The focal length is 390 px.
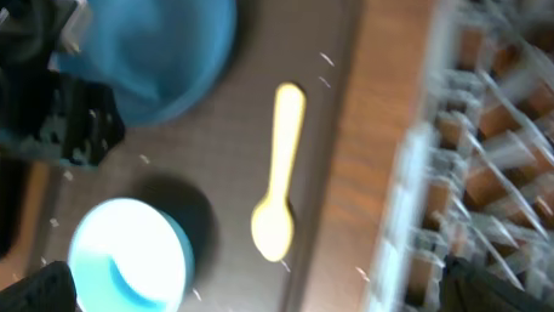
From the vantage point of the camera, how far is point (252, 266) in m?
0.37

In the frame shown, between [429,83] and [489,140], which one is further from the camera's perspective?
[489,140]

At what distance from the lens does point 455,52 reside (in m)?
0.34

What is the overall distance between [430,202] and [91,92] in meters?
0.28

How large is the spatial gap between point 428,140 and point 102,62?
34.8cm

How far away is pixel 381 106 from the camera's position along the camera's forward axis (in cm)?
36.1

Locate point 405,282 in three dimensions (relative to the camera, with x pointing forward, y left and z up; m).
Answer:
(0.338, -0.107, -0.105)

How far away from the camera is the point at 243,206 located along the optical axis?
378 mm

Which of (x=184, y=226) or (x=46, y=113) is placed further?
(x=184, y=226)

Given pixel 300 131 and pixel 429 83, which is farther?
pixel 300 131

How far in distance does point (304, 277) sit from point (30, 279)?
0.991ft

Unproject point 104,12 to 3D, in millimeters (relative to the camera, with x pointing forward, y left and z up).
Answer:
(423, 192, 160)

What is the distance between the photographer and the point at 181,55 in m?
0.41

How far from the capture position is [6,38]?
23.3cm

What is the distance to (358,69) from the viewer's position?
36.9 cm

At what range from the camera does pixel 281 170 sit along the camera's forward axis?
1.214 ft

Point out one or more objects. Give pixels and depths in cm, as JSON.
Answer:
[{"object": "plate", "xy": [156, 23], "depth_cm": 42.1}]

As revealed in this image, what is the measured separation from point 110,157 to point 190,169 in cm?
9.8
